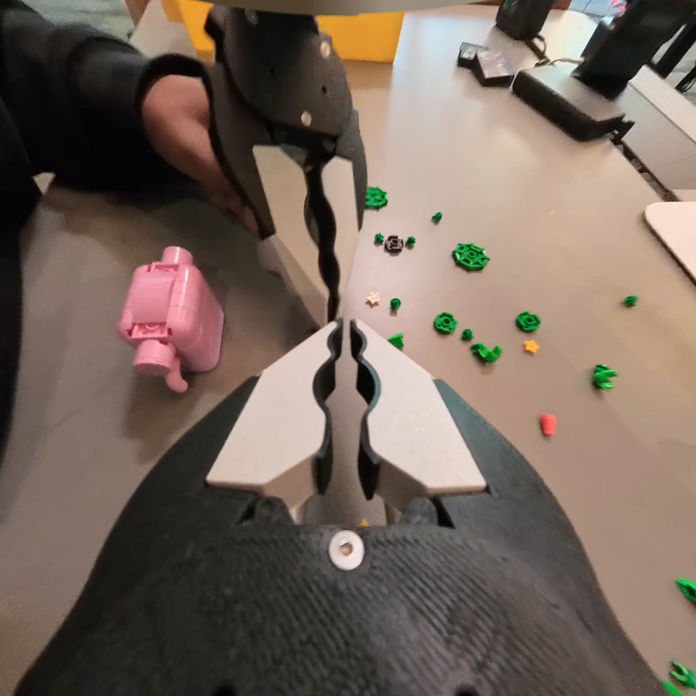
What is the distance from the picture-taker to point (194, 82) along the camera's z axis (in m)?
0.187

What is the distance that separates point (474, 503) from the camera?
0.199 ft

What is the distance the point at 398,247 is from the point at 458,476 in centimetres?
20.5

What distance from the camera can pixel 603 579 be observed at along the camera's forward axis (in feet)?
0.481

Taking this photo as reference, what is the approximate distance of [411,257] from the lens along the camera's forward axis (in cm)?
24.1

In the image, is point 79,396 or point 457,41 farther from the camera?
point 457,41

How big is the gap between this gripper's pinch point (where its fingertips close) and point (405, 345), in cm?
6.4

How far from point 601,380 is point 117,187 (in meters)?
0.418

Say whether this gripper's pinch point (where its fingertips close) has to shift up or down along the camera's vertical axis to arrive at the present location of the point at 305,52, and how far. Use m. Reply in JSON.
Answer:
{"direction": "up", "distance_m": 0.135}

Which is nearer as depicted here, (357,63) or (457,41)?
(357,63)

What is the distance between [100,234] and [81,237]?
0.044 ft

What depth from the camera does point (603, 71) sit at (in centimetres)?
41.1

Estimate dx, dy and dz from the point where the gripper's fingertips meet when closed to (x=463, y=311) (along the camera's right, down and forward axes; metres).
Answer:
(0.086, -0.013, 0.066)

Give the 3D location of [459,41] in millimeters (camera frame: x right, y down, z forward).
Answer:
(173, -477, 455)

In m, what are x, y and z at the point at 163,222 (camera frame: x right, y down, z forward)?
(-0.151, -0.103, 0.240)

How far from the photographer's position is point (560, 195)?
292mm

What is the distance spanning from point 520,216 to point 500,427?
0.206 meters

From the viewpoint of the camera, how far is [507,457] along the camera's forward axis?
7.0 centimetres

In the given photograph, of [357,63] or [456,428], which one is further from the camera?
[357,63]

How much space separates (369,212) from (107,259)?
0.211m

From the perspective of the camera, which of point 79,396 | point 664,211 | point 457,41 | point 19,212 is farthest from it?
point 457,41

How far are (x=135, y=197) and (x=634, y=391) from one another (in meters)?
0.414

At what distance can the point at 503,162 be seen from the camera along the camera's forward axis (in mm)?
312

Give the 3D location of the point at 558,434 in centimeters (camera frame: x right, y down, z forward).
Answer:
(12.9, 5.3, 18.0)

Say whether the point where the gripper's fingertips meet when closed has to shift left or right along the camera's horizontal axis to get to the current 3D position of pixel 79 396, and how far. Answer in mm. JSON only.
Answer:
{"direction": "left", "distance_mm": 157}

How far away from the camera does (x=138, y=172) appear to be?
0.838ft

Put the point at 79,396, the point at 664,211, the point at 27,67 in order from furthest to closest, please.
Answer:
the point at 664,211 > the point at 27,67 > the point at 79,396
